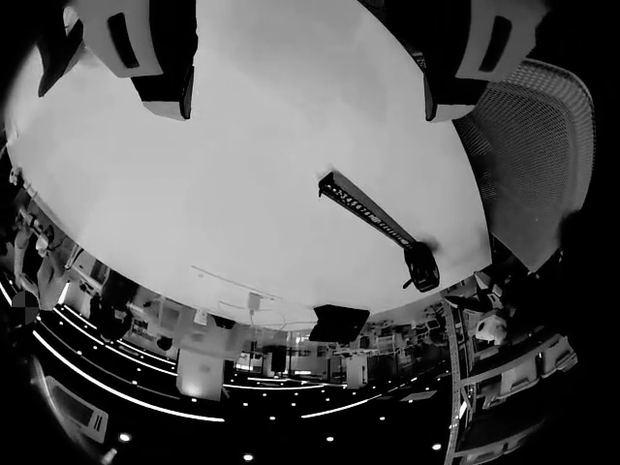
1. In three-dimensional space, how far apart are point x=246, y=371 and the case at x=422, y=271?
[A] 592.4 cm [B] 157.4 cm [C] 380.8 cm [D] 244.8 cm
A
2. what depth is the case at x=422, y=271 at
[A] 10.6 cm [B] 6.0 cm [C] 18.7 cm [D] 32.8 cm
D
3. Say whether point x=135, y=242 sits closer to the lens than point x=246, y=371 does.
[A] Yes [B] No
A
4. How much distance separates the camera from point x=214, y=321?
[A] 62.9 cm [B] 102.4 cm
B
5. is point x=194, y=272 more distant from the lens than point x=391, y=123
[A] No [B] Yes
B
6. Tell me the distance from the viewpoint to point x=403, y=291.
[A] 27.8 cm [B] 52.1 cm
B
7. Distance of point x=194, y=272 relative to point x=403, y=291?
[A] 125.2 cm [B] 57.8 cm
B
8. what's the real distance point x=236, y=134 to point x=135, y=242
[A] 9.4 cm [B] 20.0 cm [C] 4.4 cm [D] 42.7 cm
D
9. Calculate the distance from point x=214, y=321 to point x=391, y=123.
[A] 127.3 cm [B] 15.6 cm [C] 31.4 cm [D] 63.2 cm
A
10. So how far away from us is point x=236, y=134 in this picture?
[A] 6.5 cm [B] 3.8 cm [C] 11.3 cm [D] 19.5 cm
D
